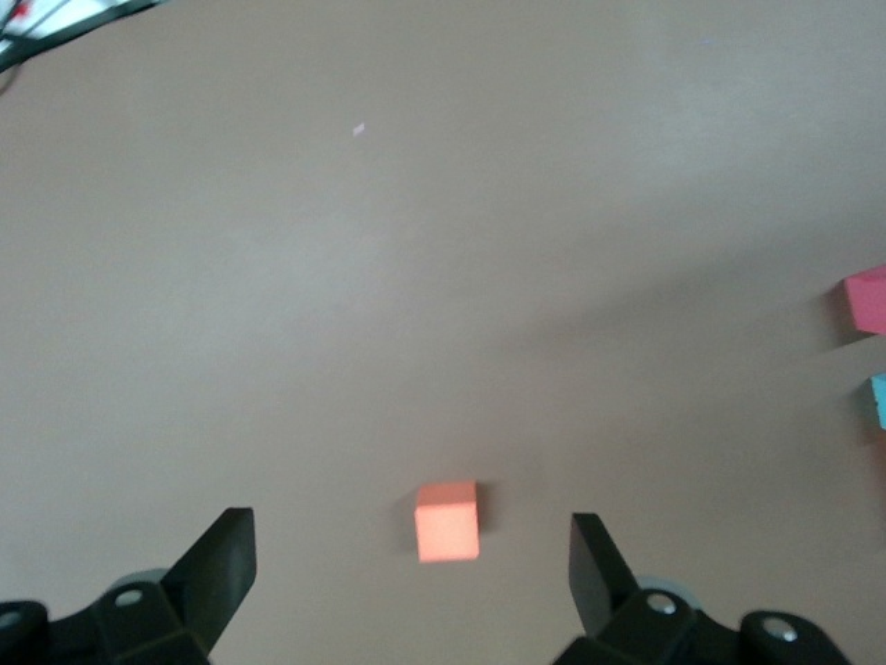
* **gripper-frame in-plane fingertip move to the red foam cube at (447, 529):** right 0.4 in; down 6.7 in
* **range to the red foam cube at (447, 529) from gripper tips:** 16.4 in
